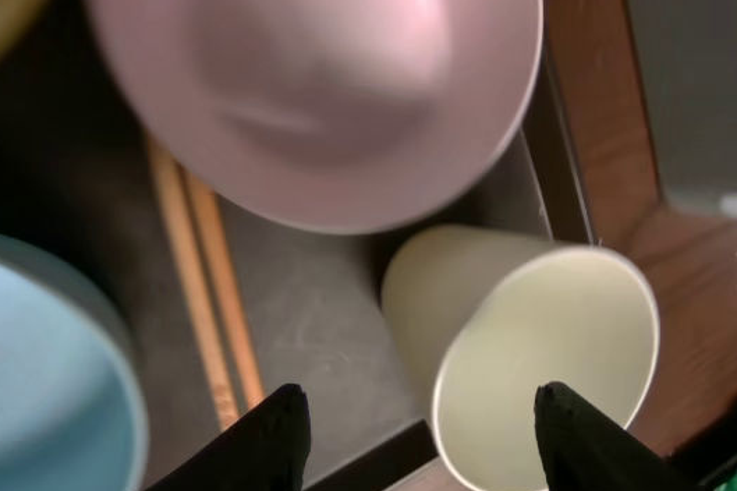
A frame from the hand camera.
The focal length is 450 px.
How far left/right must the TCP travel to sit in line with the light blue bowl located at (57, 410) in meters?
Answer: For the fingers to line up with the light blue bowl, the hand should shift 0.127 m left.
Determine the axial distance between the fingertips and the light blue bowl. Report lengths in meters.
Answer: To be level with the light blue bowl, the gripper must still advance 0.045 m.
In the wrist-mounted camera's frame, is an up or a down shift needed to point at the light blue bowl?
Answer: To point straight at the light blue bowl, the robot's hand shifts in its camera picture down.
